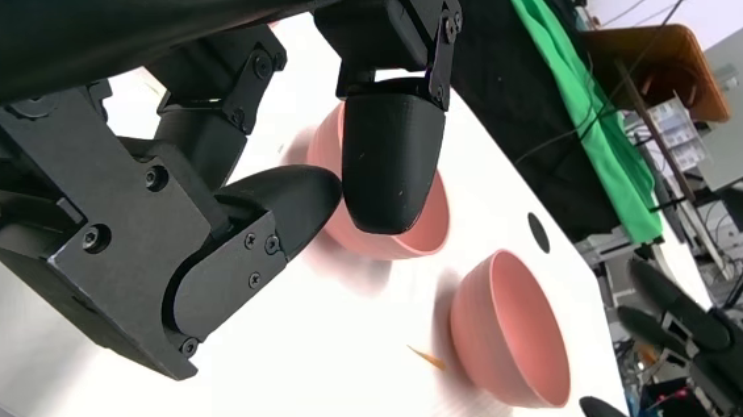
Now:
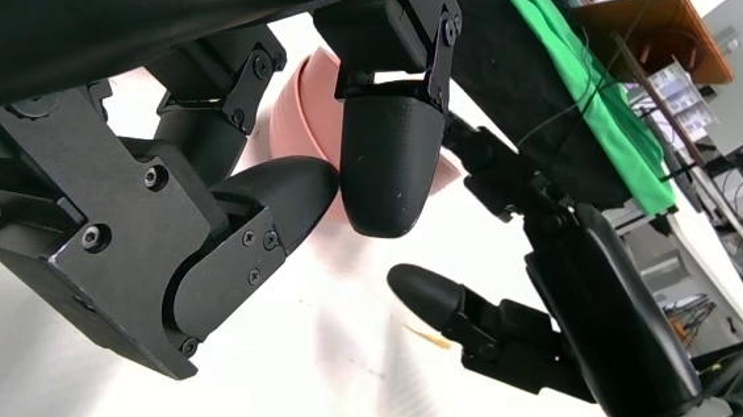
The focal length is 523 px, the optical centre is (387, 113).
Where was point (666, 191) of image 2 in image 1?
[653, 221]
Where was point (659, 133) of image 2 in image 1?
[651, 162]
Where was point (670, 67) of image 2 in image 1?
[670, 102]
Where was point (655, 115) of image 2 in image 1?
[649, 144]
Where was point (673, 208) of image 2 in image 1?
[660, 239]
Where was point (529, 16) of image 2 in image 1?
[539, 39]
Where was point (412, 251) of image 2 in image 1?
[415, 269]
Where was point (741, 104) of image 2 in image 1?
[733, 142]
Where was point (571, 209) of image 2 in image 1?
moved
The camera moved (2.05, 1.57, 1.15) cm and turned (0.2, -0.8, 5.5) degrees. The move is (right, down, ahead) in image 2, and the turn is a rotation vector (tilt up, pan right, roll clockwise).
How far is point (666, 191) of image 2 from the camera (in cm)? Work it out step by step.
In image 1: (653, 221)
Lens distortion: small
Corrected for the turn = (653, 221) rotated by (-0.2, 0.8, -5.5) degrees = (672, 197)
Shift in x = 672 - 666 = 6 px, too small to triangulate
Depth by eye ≈ 106.8 cm
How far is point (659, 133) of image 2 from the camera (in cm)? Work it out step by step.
In image 1: (651, 162)
Lens distortion: small
Corrected for the turn = (651, 162) rotated by (-0.2, 0.8, -5.5) degrees = (664, 138)
Shift in x = 664 - 659 = 5 px, too small to triangulate
Depth by eye ≈ 131.0 cm
